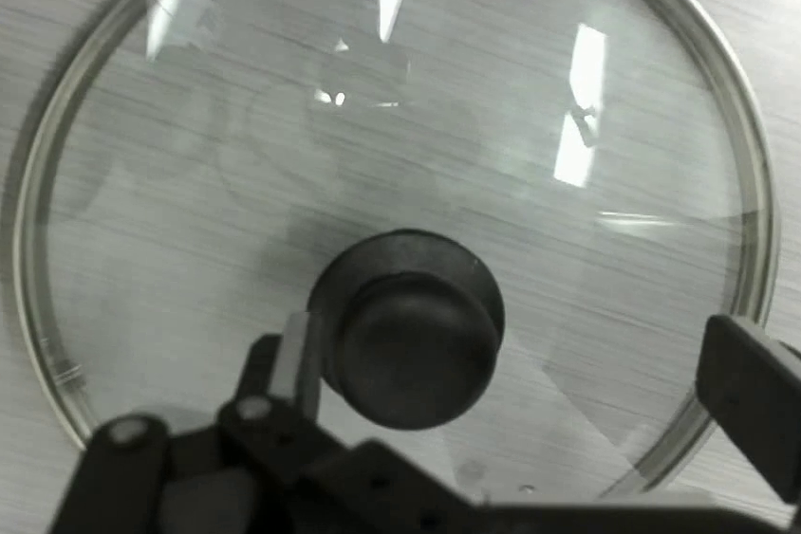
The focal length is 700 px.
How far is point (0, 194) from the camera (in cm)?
22.6
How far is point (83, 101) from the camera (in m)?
0.217
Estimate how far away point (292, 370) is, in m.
0.130
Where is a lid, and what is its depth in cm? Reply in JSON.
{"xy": [356, 77], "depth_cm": 21.7}
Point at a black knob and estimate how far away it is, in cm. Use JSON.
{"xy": [406, 307], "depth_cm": 17.5}
